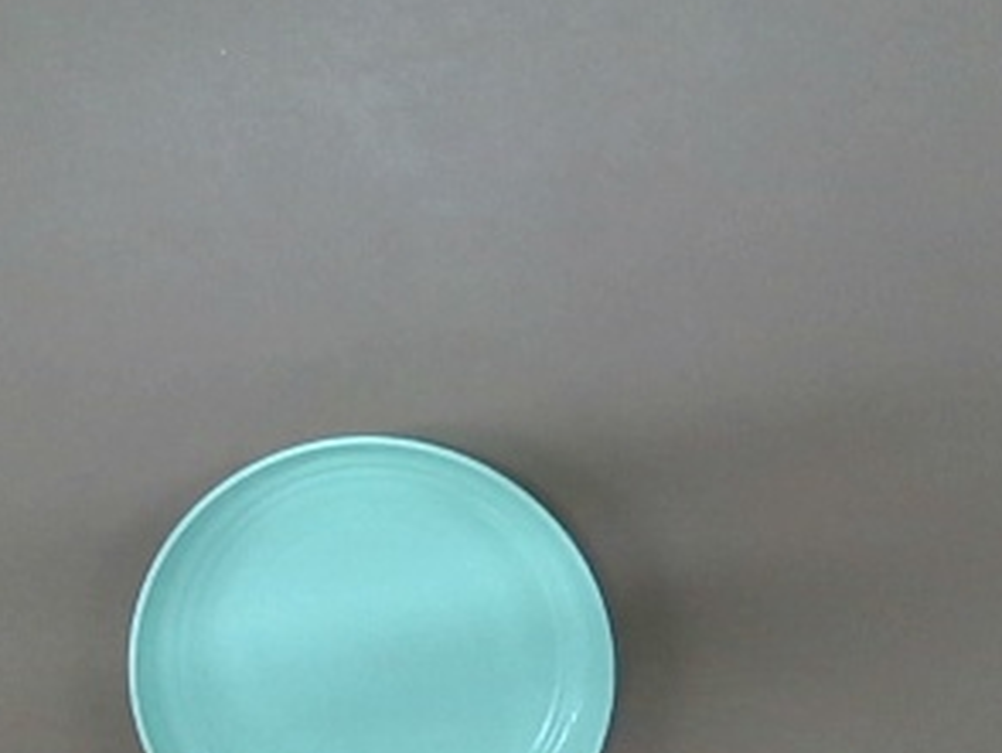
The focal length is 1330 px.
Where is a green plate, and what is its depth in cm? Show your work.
Position in the image: (369, 628)
Edges: (131, 669), (611, 669)
Size in the image = 611 - 131 = 480 px
Actual size: about 19.7 cm
Distance from the camera = focal length * actual size / size in the image = 1330 * 19.7 / 480 = 54.6 cm
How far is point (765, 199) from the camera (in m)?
0.529
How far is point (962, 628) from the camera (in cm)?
55.3
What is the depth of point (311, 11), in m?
0.523
